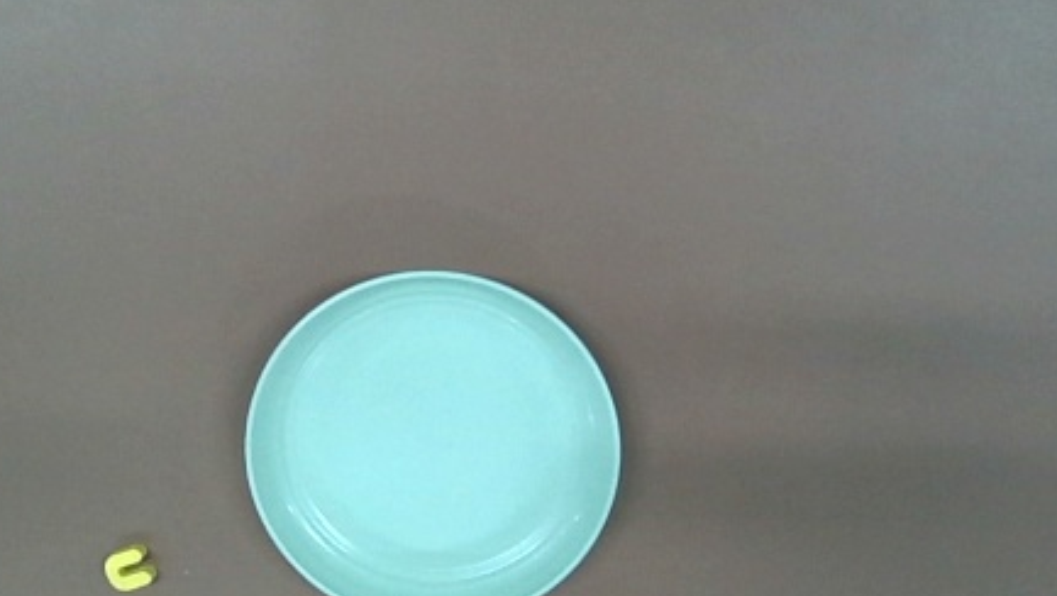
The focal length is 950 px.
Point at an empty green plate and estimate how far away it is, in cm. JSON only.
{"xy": [435, 450], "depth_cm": 52.0}
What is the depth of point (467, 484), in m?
0.52
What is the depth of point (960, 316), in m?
0.50
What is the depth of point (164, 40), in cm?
48.1
